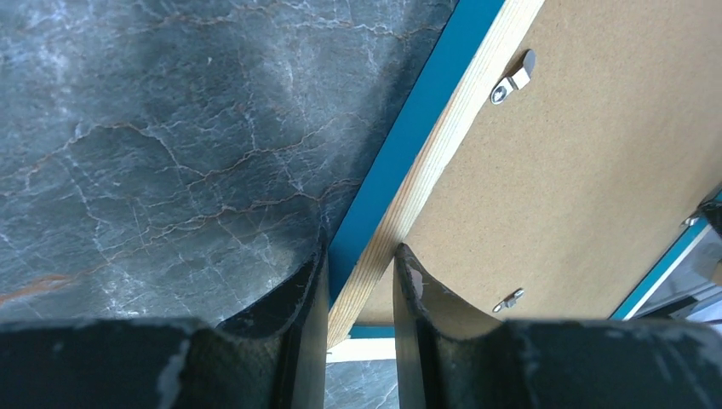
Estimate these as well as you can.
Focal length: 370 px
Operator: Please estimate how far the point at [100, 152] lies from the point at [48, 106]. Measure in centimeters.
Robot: Estimated: 1.5 centimeters.
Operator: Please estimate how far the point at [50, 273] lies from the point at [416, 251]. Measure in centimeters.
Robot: Estimated: 13.0 centimeters.
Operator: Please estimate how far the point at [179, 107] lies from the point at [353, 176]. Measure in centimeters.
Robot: Estimated: 6.3 centimeters.
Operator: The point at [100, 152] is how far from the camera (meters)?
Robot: Looks like 0.097 meters.
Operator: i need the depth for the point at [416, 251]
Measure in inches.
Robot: 6.6 inches, roughly.
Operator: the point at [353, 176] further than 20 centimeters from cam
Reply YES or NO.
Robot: NO.
